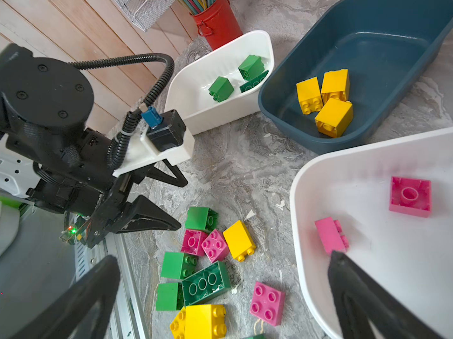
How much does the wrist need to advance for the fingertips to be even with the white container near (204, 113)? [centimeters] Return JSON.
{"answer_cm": 31.7}
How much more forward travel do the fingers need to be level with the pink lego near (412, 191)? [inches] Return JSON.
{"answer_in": 4.5}
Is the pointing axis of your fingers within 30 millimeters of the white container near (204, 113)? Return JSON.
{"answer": false}
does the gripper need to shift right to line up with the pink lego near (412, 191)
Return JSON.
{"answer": true}
